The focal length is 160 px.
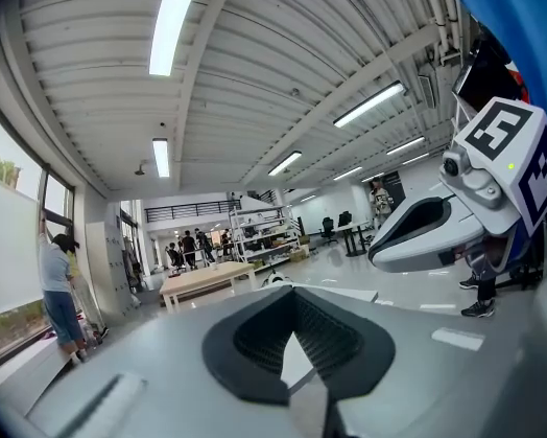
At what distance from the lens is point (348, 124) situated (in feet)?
9.171

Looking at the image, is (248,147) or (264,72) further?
(248,147)

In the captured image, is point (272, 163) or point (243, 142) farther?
point (272, 163)

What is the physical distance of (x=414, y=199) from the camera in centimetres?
13.4

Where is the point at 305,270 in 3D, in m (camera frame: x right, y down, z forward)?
(0.730, 1.208, 3.553)

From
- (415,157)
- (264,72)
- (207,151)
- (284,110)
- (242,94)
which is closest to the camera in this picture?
(264,72)

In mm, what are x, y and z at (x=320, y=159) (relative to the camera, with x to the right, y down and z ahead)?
(1406, -1787, 4366)

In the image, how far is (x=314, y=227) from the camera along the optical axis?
18.798 ft

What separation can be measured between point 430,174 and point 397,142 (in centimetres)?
167.0

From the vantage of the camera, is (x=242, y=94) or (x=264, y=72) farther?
(x=242, y=94)

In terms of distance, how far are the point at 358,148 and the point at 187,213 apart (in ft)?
19.286

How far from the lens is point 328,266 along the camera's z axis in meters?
3.398

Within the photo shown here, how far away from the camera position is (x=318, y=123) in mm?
2668

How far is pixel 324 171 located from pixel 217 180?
11.054 feet

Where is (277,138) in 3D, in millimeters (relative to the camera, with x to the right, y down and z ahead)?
(54, -1640, 2975)

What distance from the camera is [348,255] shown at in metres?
3.694

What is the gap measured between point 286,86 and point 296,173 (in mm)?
3141

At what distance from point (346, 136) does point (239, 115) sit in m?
2.606

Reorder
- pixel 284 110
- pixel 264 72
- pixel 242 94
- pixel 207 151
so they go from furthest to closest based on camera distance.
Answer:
1. pixel 207 151
2. pixel 284 110
3. pixel 242 94
4. pixel 264 72

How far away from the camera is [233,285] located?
8.257 feet

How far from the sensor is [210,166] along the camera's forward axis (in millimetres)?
3540

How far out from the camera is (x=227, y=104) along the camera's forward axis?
72.25 inches

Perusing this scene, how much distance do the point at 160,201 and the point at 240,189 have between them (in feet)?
9.308
